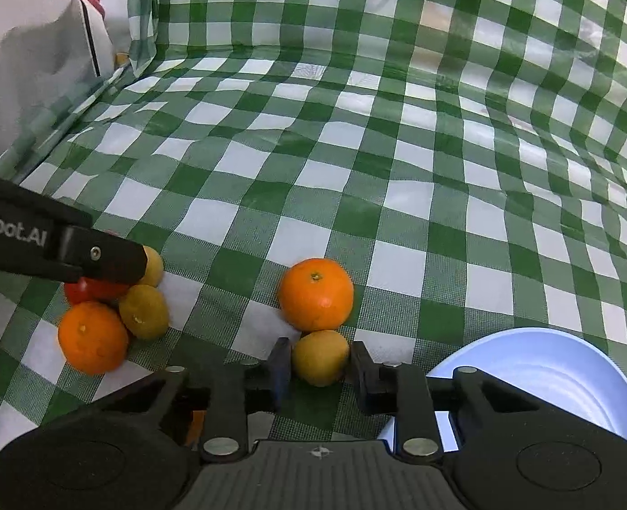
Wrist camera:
Subtracting the depth of the spot at x=45, y=258 from that of the small yellow-orange citrus at x=319, y=357 gives 7 centimeters.
In this photo, of the light blue bowl at x=551, y=372 and the spot at x=576, y=132, the one closer to the camera is the light blue bowl at x=551, y=372.
Of the spot at x=335, y=281 and the spot at x=334, y=41, nearest the camera position is the spot at x=335, y=281.
The depth of the spot at x=586, y=322 is 18 centimeters.
The spot at x=222, y=55 appears at a camera distance of 36 centimeters.
From the viewpoint of this photo, the spot at x=103, y=503 is 3 centimeters away.
In the real scene, the spot at x=334, y=41 and the spot at x=586, y=322 are separated by 37 centimeters, point to point.
